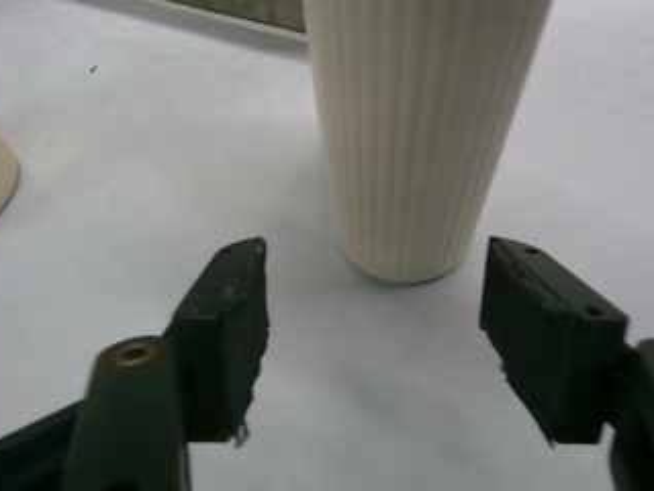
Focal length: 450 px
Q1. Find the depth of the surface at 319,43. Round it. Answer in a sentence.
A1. The distance between the lens and the surface at 319,43 is 4 in.

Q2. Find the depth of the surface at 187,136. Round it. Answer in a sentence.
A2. The distance between the lens and the surface at 187,136 is 9 in.

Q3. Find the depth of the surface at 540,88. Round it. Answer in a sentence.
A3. The distance between the lens and the surface at 540,88 is 9 in.

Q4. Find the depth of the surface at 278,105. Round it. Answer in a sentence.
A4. The distance between the lens and the surface at 278,105 is 9 in.

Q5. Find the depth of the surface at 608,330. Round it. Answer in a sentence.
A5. The distance between the lens and the surface at 608,330 is 3 in.

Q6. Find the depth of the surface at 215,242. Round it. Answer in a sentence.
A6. The distance between the lens and the surface at 215,242 is 7 in.

